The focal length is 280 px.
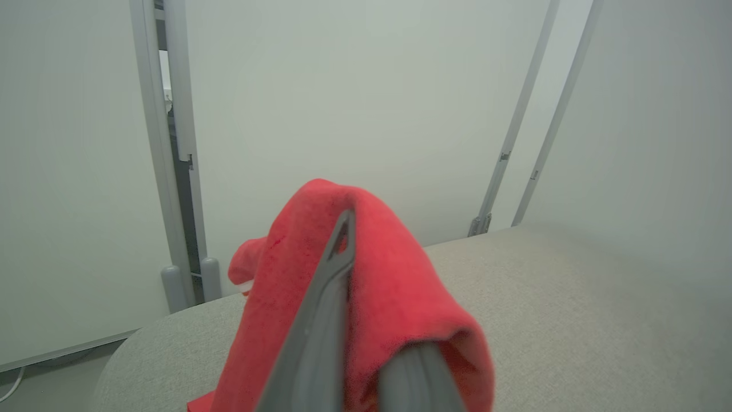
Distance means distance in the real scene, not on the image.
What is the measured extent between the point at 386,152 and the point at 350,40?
11.64 inches

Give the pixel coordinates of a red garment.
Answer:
(394,286)

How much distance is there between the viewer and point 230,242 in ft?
2.222

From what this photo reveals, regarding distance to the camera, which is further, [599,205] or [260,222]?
[599,205]

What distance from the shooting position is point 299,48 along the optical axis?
0.557 m

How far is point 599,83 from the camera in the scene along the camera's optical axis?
0.770 metres

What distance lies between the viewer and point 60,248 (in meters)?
0.495

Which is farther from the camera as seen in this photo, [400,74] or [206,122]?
[400,74]

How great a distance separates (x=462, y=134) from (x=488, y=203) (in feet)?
1.250

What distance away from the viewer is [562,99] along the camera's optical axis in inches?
34.18

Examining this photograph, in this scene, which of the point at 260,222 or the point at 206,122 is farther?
the point at 260,222

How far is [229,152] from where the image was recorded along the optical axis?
583 mm

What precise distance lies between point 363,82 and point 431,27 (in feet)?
0.729

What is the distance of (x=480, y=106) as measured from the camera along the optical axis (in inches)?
34.69

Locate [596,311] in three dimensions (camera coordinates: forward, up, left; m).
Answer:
(0.471, -0.188, -0.407)

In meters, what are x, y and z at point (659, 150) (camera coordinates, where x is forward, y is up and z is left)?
(0.668, 0.137, -0.750)

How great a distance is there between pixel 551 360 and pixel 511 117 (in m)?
0.848

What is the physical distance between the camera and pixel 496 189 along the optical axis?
3.671 ft
